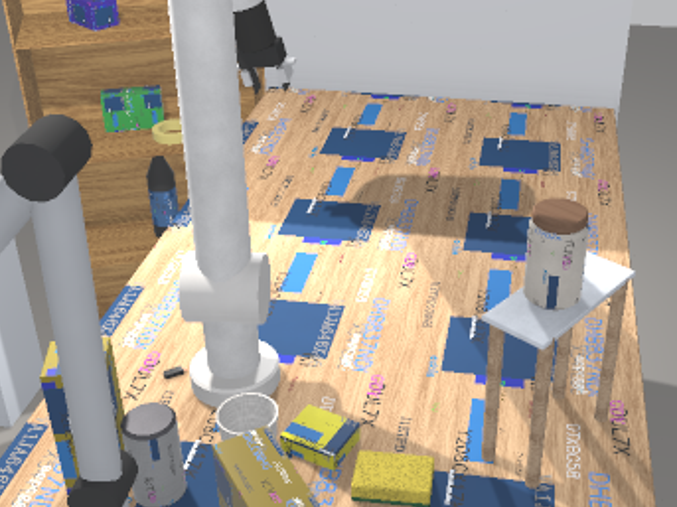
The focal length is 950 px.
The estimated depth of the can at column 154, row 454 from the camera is 45.5 in.
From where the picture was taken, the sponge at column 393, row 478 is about 47.0 in away.
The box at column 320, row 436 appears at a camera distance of 49.7 in.
